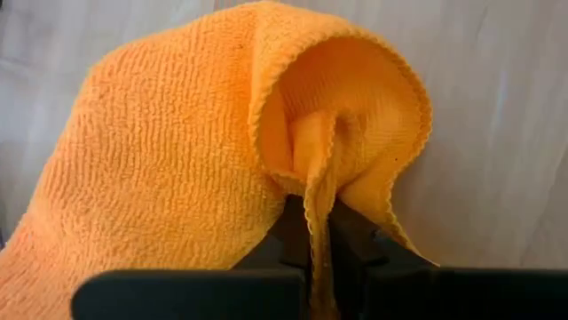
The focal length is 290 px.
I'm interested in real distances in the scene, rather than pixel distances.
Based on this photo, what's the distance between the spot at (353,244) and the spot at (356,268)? 0.7 cm
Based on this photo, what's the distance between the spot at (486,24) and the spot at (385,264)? 9.1 cm
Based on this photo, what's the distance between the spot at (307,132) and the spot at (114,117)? 6.7 cm
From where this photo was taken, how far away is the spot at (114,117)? 9.8 cm
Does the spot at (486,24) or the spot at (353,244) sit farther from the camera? the spot at (486,24)
